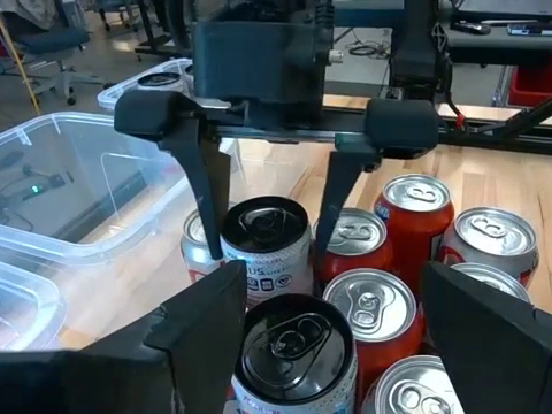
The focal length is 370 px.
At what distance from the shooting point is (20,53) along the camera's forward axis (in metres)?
3.508

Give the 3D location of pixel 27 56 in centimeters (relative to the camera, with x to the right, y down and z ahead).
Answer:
(-231.5, -140.0, 362.1)

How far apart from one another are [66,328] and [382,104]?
35.7cm

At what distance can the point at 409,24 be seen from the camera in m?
0.511

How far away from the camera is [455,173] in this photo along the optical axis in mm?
532

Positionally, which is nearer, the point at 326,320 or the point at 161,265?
the point at 326,320

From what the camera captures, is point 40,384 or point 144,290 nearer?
point 40,384

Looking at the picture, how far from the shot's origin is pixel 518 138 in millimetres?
561

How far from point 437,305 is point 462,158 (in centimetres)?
54.4

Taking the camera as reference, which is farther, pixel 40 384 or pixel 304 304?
pixel 304 304

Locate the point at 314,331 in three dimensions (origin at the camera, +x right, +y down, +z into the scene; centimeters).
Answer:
(1.7, 5.6, 16.5)

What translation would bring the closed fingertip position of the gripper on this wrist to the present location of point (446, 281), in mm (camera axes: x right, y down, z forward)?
(24, -2, -22)

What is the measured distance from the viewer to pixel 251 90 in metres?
0.162

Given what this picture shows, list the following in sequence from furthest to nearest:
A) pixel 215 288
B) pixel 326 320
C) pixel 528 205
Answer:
pixel 528 205
pixel 326 320
pixel 215 288

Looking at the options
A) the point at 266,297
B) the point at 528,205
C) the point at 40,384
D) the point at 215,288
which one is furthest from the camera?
the point at 528,205

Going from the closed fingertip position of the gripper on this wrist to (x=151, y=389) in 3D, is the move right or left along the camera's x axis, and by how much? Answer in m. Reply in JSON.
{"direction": "left", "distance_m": 0.035}

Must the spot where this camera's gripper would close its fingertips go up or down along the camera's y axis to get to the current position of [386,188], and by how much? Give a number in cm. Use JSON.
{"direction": "up", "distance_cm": 3.6}

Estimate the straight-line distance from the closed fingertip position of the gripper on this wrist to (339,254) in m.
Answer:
0.141

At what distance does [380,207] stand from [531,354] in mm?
239

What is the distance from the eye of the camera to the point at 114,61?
4.348 m

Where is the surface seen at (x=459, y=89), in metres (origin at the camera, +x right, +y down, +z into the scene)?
(1.414, -0.909, 2.776)

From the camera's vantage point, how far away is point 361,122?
0.210 metres

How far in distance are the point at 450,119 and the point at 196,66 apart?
0.574 meters

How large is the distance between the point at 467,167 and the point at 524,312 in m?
0.534

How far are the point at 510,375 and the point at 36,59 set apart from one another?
4.501 meters

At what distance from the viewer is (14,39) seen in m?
3.445

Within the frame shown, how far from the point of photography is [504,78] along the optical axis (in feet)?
7.612
